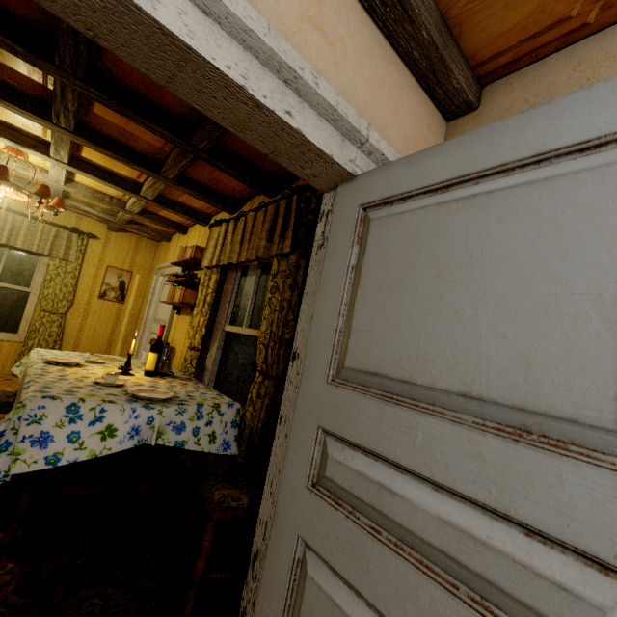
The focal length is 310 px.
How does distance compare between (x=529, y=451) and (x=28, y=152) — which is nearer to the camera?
(x=529, y=451)

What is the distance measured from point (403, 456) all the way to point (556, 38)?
1857mm

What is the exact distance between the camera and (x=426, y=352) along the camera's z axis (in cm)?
87

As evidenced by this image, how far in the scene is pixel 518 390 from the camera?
2.26 feet

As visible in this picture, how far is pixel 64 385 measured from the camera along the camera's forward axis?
194 cm

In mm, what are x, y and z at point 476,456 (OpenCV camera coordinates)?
(392, 345, 719)

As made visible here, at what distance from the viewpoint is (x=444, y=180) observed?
3.12 ft

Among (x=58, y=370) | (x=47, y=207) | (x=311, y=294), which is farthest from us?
(x=47, y=207)

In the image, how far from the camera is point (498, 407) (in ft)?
2.34

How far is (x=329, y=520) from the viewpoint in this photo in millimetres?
977

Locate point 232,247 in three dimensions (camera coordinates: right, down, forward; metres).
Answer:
(-0.73, -0.59, 2.97)

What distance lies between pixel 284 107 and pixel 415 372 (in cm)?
94

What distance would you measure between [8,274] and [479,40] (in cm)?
663

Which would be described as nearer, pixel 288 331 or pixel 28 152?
pixel 288 331

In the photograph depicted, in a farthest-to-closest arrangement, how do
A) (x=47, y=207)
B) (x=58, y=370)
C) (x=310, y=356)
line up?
1. (x=47, y=207)
2. (x=58, y=370)
3. (x=310, y=356)

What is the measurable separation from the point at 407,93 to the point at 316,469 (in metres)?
1.72

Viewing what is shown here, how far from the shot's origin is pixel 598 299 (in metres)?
0.62

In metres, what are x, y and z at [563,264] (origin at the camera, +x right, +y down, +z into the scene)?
(0.56, -0.10, 0.68)

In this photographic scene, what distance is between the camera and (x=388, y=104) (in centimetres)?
140

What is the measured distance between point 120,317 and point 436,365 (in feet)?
21.0

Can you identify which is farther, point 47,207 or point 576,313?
point 47,207

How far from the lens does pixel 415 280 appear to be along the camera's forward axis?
0.95m

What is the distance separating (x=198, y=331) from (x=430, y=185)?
2867 mm
